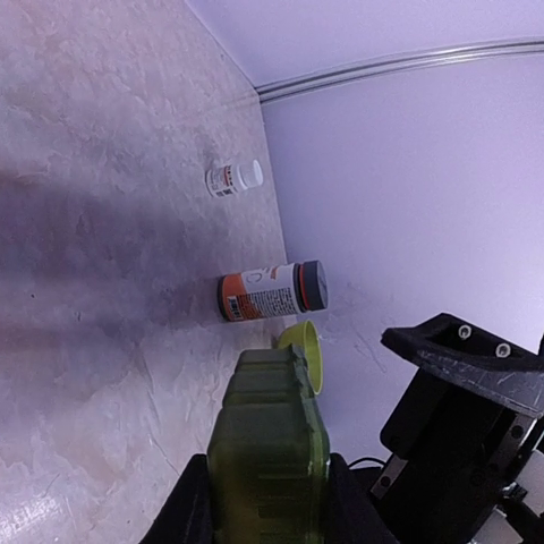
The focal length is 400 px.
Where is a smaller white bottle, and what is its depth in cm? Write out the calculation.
Location: (228, 180)
Edge pixels: (206, 185), (261, 172)
Size in the image = sqrt((261 - 206)^2 + (185 - 172)^2) = 57 px
Real size: about 6.4 cm
Depth = focal length * real size / size in the image = 400 * 6.4 / 57 = 44.9 cm
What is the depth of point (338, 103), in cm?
79.9
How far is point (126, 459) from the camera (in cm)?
23.3
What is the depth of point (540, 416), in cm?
12.4
